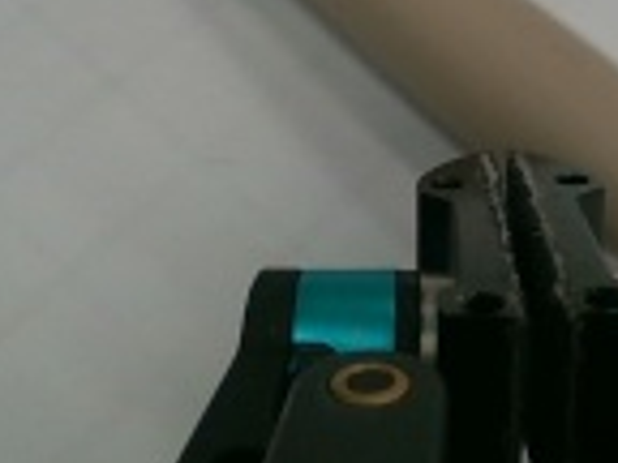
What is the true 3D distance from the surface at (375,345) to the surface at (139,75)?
About 7.7 centimeters apart.
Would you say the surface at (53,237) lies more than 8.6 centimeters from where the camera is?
yes
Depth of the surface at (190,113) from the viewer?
13.6 centimeters, roughly.
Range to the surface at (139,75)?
Looks like 13.9 centimeters.
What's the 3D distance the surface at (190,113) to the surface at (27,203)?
Around 2.5 centimeters.
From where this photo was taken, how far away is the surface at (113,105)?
It's 13.8 centimeters away.
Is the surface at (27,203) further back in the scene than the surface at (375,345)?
yes
